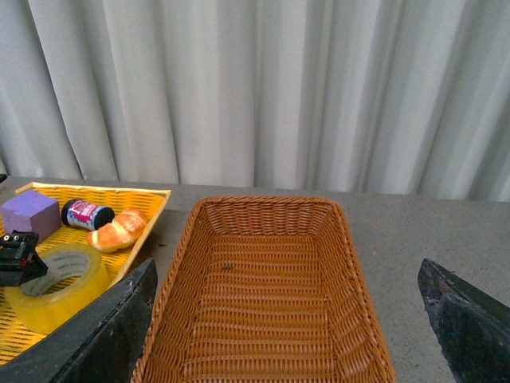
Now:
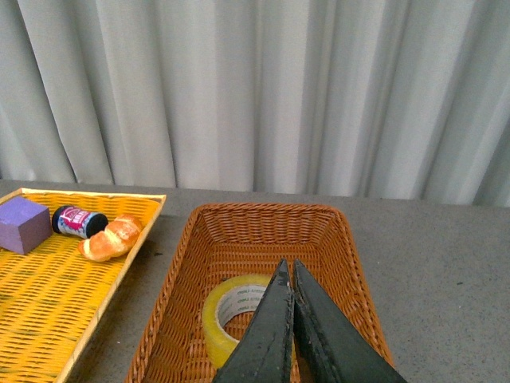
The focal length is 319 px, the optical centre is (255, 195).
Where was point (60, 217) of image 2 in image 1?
[69, 210]
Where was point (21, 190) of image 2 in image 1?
[32, 184]
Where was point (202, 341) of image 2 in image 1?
[204, 324]
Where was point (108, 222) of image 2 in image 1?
[115, 215]
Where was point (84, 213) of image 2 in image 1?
[92, 206]
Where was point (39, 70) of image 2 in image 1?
[48, 70]
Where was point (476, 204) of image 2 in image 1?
[470, 199]
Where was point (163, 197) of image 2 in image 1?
[168, 192]
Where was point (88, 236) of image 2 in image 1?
[95, 228]
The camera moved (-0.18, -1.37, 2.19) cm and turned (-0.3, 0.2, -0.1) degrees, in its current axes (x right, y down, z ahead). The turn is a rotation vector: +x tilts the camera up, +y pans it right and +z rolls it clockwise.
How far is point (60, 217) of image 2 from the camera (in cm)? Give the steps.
Same point in image 1: (69, 210)
Lens distortion: small
With the camera's turn undone = (69, 210) rotated by (0.3, -0.2, 0.1) degrees = (68, 208)
Disparity in y = 208 − 217 = -9 px, too small to triangulate
Depth ≈ 52.2 cm
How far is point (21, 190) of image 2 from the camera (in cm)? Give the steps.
Same point in image 1: (32, 184)
Lens distortion: small
With the camera's turn undone = (32, 184) rotated by (0.3, -0.2, 0.1) degrees = (30, 182)
Disparity in x = 30 − 21 = 9 px, too small to triangulate
Depth ≈ 56.4 cm
